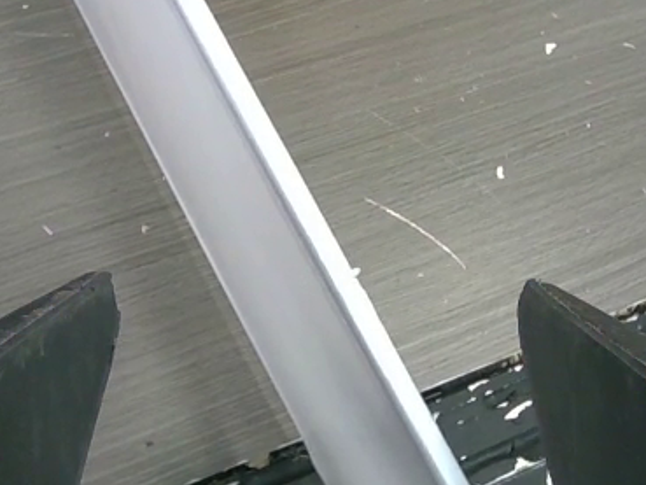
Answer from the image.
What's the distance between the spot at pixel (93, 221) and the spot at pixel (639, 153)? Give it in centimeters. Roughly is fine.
Around 38 cm
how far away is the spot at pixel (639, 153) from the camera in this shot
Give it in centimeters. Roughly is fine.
Around 49 cm
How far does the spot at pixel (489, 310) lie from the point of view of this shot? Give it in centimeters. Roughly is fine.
Around 45 cm
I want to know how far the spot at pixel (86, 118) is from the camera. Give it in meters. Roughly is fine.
Around 0.43 m
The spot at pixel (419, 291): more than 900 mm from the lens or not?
No
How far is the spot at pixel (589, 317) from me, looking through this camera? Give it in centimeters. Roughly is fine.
Around 12 cm
